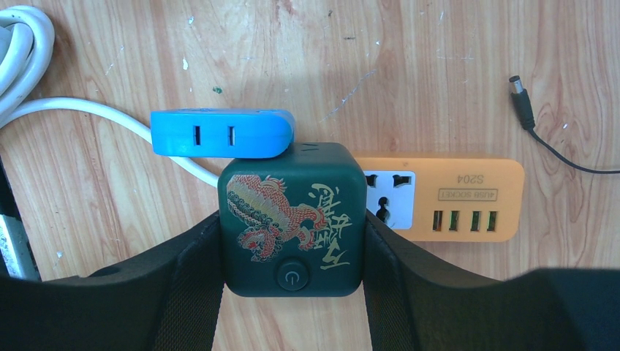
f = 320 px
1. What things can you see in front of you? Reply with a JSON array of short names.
["dark green block with a dragon design", "blue socket piece", "orange socket piece with USB ports", "white cable", "black barrel plug with cord", "wood-grain surface", "black gripper fingers"]
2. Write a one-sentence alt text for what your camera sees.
Black gripper fingers at a dark green block decorated with a dragon, with blue and orange socket pieces behind it on a wood-grain surface.
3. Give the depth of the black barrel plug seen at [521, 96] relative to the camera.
18.4 centimetres
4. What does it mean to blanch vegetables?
Boil briefly, then cool in ice water
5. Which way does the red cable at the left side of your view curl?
The cable at the left is white, not red, and it is looped in a coil at the upper left.
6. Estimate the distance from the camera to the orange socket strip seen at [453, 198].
17.8 centimetres
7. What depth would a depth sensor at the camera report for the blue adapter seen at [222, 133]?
11.9 centimetres
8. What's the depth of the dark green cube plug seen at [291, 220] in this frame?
11.9 centimetres
